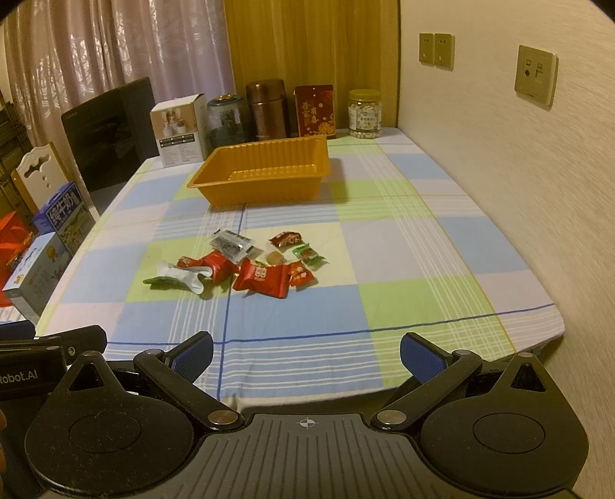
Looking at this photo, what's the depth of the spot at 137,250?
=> 46.7 cm.
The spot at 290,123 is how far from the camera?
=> 79.6 cm.
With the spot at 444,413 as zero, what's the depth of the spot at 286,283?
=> 32.5 cm.
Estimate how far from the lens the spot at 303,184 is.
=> 50.8 cm.
